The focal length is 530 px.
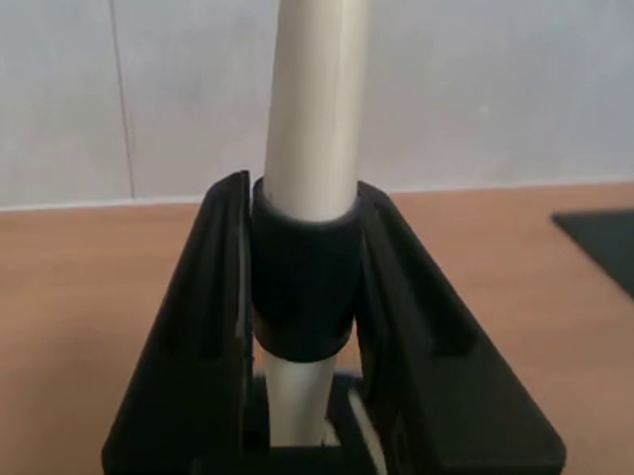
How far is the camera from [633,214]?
73.6cm

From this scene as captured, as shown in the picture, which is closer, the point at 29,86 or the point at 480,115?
the point at 29,86

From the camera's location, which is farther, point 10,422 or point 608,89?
point 608,89

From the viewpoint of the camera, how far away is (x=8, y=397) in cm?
38.6

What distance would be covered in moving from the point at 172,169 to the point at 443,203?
0.357 metres

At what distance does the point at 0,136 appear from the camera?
586mm

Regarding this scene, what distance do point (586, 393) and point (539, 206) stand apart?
30.7cm

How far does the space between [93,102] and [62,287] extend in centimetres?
23.3

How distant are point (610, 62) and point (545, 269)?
0.974 ft

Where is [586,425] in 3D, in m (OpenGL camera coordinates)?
(0.226, -0.159, -0.471)

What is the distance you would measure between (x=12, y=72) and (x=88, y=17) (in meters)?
0.108

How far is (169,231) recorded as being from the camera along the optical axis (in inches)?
23.17

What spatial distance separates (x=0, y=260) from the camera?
1.662 ft

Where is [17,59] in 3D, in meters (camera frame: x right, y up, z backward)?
(-0.329, 0.196, -0.536)

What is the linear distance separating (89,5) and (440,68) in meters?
0.425

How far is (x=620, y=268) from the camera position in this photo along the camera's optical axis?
0.656m

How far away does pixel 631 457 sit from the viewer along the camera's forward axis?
0.454 meters

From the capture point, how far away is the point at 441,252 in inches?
25.04

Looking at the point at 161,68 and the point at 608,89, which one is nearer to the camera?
the point at 161,68

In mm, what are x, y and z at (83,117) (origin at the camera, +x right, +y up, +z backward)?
(-279, 144, -598)

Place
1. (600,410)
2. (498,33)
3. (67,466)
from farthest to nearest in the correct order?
(498,33)
(600,410)
(67,466)

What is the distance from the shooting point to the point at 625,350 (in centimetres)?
55.5

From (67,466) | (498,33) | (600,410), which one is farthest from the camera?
(498,33)
